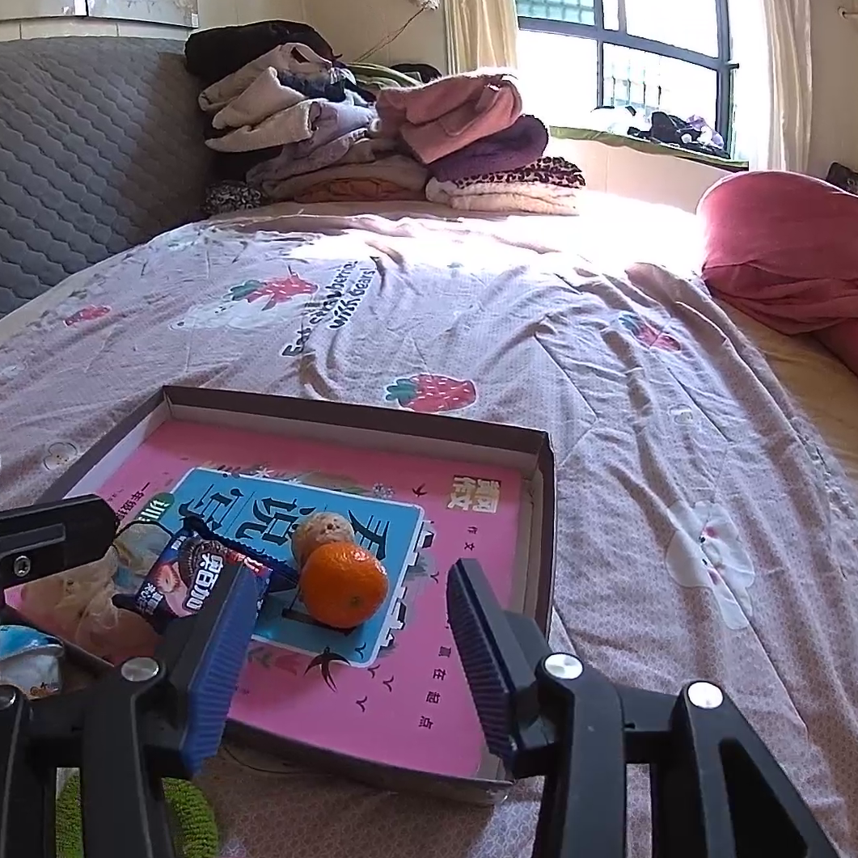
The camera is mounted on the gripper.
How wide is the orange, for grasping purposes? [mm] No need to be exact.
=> I'd estimate 40 mm.
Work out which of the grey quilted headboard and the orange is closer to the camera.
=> The orange, it seems.
